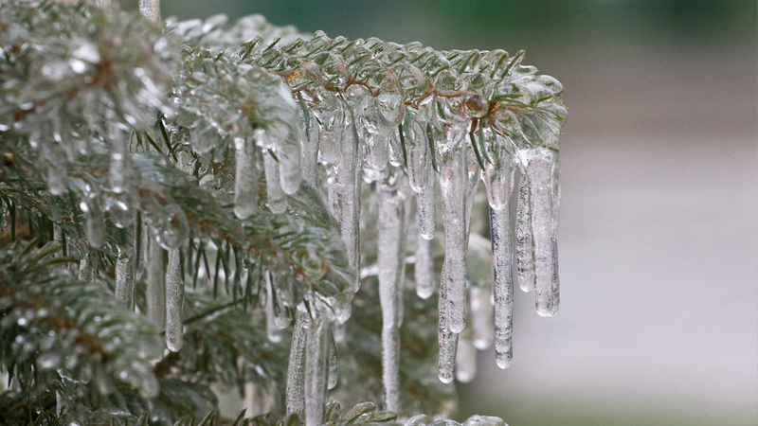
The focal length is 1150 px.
From the image, the width of the thin icicle @ x=390, y=282 is estimated at 8mm.
Measured along its longest side, the thin icicle @ x=390, y=282 is about 95mm.
The thin icicle @ x=390, y=282 has a depth from the camera of 474mm.
